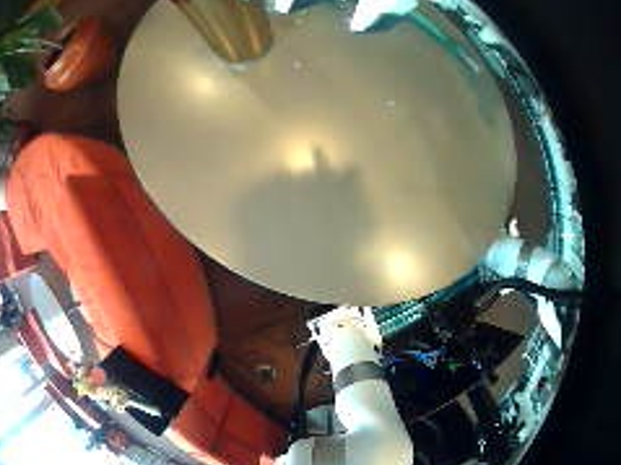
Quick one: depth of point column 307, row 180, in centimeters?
29.8 centimeters

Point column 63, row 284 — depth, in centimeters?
66.1 centimeters

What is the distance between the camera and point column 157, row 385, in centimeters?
41.7 centimeters

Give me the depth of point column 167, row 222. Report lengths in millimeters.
811 millimeters

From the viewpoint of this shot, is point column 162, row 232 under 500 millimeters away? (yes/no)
no

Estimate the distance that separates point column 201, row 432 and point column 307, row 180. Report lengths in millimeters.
1470 millimeters

